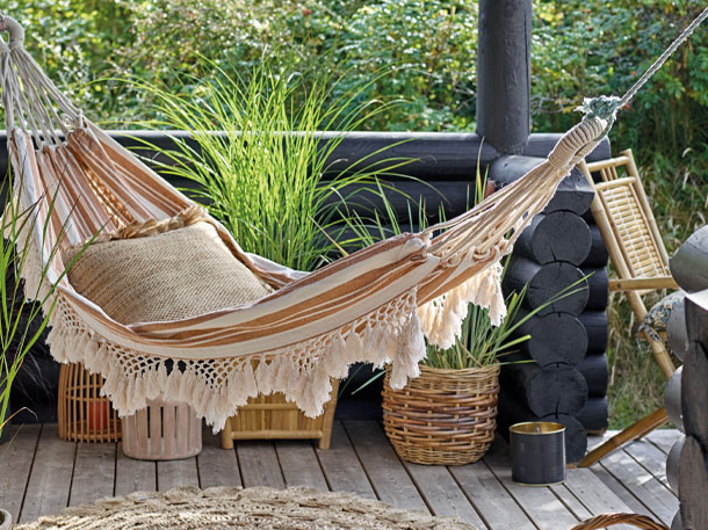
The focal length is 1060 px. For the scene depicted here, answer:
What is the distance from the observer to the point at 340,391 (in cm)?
367

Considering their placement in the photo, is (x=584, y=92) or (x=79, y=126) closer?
(x=79, y=126)

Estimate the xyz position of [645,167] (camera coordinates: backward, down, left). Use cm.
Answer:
(-525, -48, -145)

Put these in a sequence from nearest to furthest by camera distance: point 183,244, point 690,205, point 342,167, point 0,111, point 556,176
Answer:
point 556,176, point 183,244, point 342,167, point 690,205, point 0,111

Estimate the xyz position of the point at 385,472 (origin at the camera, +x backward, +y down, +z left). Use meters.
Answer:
(-3.15, 0.62, -0.10)

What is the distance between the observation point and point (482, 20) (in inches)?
143

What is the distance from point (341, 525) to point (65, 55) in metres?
4.38

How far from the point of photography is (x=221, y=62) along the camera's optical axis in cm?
558

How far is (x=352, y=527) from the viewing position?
2648 mm

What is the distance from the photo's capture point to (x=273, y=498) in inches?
113

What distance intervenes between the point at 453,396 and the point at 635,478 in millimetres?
585

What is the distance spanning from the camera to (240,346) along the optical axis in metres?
2.38

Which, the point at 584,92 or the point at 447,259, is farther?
the point at 584,92

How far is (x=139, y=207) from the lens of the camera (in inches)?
119

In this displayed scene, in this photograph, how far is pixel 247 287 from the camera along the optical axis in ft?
8.95

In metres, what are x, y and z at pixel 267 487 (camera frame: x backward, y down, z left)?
(-2.96, 0.63, 0.24)

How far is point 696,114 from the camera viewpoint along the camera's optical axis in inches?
216

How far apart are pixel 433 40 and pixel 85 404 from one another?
10.1ft

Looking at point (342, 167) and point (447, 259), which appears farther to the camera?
point (342, 167)

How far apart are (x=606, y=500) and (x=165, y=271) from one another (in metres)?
1.35

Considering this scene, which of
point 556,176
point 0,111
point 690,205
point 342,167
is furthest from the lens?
point 0,111

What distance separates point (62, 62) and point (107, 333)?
13.1ft

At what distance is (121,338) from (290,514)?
0.68 metres
